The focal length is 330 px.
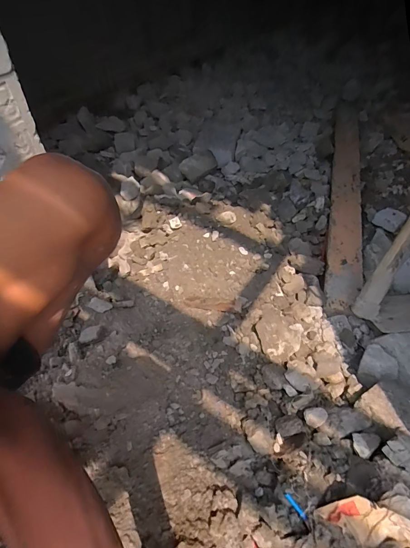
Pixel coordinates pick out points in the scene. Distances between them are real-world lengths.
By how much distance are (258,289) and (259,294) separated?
0.031 m

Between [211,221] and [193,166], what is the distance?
1.155ft

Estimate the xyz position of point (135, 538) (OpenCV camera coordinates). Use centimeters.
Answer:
(-10.1, 38.6, 47.5)

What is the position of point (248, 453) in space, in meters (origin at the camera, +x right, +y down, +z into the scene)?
(0.084, 0.345, 0.628)

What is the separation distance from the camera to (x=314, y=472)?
0.575 m

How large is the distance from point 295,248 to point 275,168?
0.567 metres

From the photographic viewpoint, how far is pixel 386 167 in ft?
5.358

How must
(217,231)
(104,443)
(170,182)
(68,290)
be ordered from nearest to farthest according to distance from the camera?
1. (68,290)
2. (104,443)
3. (217,231)
4. (170,182)

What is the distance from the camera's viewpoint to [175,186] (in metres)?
1.480

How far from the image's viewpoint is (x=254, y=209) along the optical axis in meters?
1.278

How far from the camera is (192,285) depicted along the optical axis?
98.4 cm

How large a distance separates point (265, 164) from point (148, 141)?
2.138 feet

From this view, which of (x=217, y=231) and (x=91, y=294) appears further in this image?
(x=217, y=231)

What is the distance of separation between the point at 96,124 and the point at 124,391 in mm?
1543

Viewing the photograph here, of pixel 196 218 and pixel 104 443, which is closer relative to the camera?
pixel 104 443

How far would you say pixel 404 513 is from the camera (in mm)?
475

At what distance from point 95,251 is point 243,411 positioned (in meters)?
0.518

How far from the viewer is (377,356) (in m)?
0.794

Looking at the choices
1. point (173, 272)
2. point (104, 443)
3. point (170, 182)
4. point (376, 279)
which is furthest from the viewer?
point (170, 182)

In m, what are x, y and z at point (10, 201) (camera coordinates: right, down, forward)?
(-0.171, -0.063, 0.285)

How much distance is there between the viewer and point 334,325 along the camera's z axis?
0.922 meters

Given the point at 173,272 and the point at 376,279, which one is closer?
the point at 376,279

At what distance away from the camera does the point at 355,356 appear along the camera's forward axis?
0.890 meters
